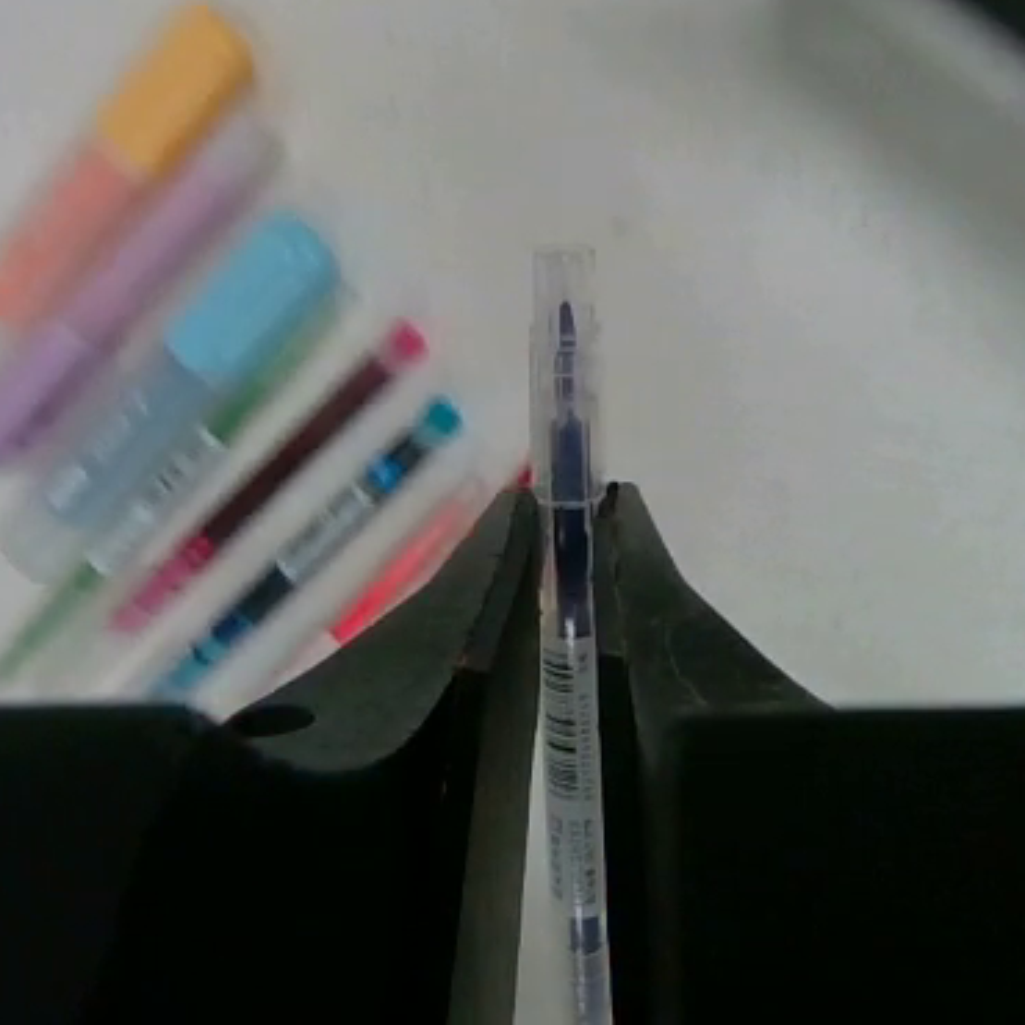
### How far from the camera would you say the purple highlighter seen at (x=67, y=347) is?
10.7 inches

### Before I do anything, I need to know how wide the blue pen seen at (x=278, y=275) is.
0.9 inches

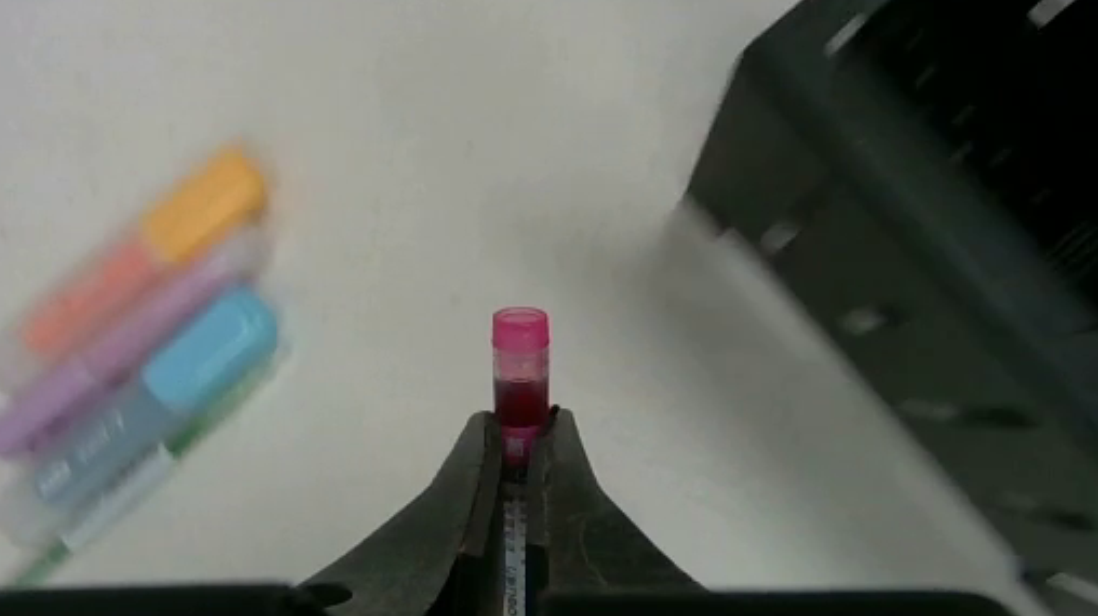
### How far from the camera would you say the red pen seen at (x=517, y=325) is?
5.2 inches

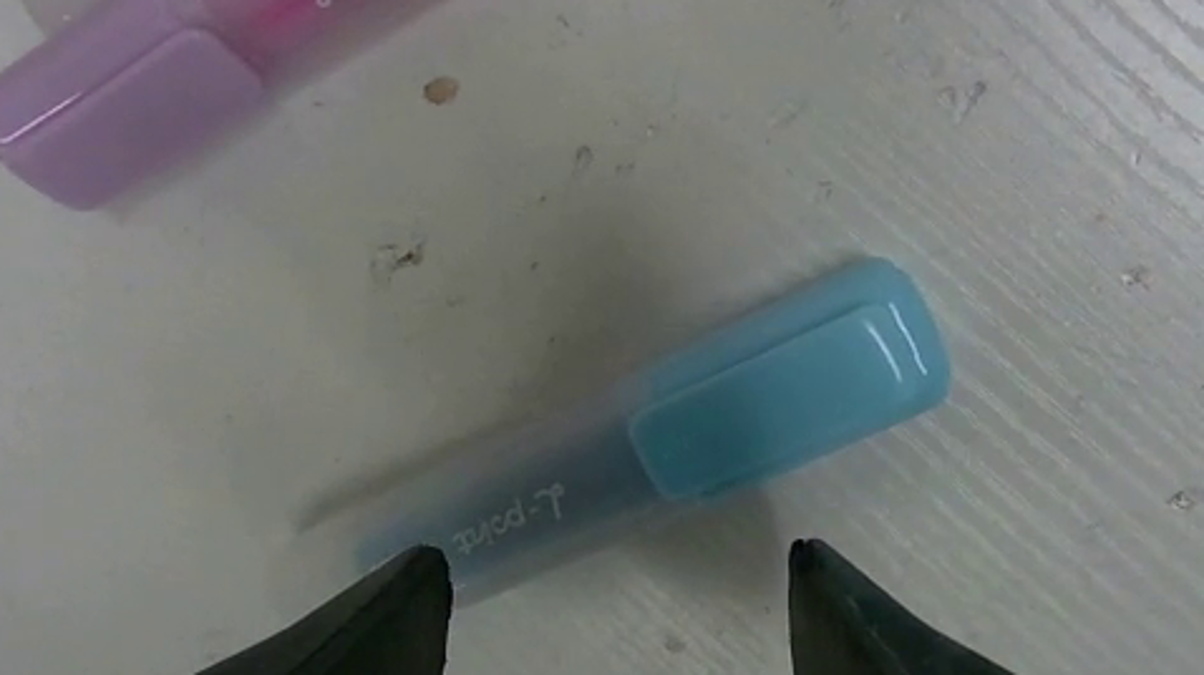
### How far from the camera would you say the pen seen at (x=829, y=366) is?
5.4 inches

